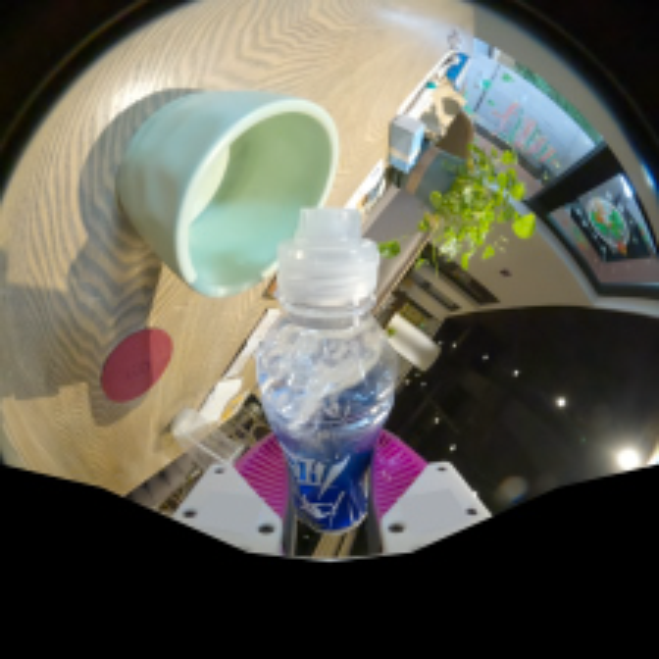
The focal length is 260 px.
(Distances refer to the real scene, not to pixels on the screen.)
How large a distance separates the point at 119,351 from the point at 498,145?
2033 millimetres

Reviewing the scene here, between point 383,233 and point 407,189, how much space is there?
3.226ft

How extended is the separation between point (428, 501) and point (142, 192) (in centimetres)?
15.9

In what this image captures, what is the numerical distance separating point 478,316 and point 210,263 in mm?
5107

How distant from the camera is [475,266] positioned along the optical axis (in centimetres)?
293.5

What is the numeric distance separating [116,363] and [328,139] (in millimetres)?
226

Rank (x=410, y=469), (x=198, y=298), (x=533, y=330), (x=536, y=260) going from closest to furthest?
1. (x=410, y=469)
2. (x=198, y=298)
3. (x=536, y=260)
4. (x=533, y=330)

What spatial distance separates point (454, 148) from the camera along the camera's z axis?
3.569ft

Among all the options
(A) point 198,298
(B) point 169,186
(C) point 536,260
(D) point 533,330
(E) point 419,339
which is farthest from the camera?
(E) point 419,339

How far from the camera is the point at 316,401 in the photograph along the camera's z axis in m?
0.08

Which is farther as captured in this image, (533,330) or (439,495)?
(533,330)

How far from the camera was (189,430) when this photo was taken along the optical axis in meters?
0.32

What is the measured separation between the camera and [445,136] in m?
1.04

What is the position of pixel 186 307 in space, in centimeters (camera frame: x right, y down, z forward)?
(-13.8, -2.0, 21.7)

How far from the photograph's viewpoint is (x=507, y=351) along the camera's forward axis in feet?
9.87

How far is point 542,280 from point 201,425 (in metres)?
2.78

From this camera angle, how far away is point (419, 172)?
0.42m

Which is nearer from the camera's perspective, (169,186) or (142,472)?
(169,186)

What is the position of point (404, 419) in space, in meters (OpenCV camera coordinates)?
(1.684, 2.091, 5.486)

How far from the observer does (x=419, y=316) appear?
6435 millimetres

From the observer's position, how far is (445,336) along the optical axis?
541.2 cm

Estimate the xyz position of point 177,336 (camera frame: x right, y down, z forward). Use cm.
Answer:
(-15.7, 0.9, 23.1)

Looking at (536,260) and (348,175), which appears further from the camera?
(536,260)
